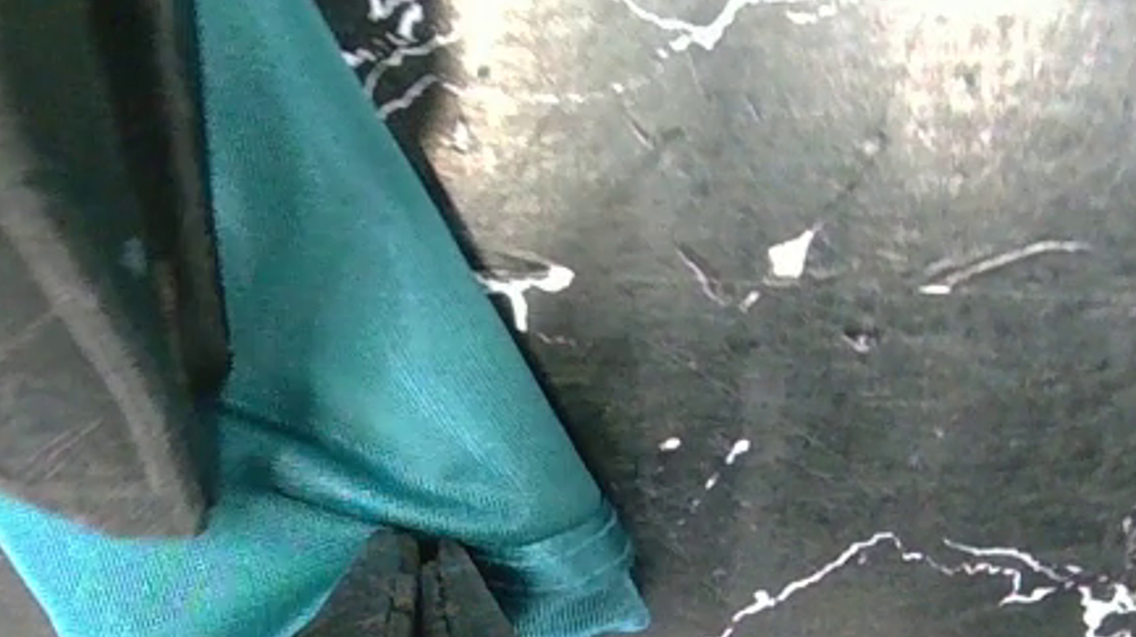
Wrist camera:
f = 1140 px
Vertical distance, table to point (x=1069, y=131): 0.0 cm
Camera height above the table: 14.4 cm
